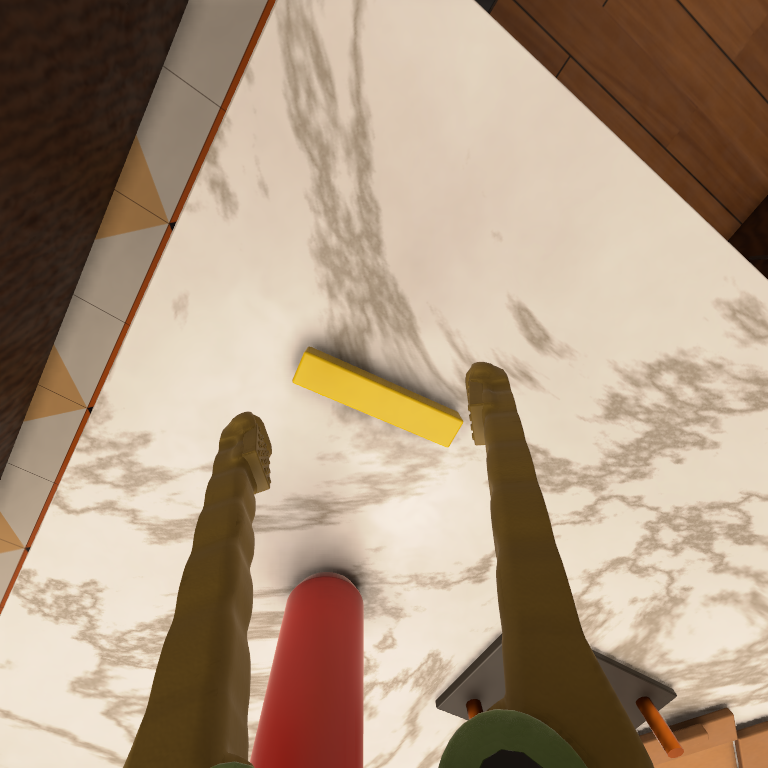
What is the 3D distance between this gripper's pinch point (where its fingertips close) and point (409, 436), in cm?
10.4

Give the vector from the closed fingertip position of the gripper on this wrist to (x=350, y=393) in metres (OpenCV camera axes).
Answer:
(-0.014, -0.006, 0.064)

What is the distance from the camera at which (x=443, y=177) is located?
0.215 m

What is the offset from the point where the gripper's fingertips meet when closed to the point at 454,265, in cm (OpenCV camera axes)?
(5.5, -9.0, 5.9)

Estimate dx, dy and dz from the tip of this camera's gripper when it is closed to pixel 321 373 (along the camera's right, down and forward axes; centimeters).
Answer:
(-3.2, -1.9, 5.9)

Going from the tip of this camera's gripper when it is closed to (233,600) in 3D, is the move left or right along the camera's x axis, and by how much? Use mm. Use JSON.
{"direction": "left", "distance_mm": 24}

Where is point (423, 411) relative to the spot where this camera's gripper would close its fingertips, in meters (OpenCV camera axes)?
(0.036, 0.006, 0.071)

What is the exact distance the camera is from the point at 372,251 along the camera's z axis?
226 mm

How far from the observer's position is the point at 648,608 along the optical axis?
1.123 ft

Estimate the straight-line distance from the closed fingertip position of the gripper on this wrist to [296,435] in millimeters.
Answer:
111

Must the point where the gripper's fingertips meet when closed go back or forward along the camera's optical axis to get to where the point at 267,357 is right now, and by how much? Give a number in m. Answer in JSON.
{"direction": "forward", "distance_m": 0.072}

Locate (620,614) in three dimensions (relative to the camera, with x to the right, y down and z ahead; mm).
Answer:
(229, 224, 343)

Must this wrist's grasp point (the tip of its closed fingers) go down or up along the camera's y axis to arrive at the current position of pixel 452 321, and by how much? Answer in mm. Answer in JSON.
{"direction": "up", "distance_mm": 56}

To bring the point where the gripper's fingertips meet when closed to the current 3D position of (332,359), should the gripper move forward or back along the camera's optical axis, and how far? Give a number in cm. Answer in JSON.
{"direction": "forward", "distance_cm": 6.4}

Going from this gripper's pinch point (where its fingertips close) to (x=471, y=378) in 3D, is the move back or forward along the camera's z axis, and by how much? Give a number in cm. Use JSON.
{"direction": "back", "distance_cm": 1.8}

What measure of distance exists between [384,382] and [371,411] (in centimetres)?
2.2

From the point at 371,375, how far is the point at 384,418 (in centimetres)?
3.1

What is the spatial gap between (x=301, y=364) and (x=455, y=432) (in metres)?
0.116

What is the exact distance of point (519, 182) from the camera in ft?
0.715

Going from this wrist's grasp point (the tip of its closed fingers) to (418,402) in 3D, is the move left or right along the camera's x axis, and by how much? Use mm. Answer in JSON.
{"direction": "right", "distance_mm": 32}
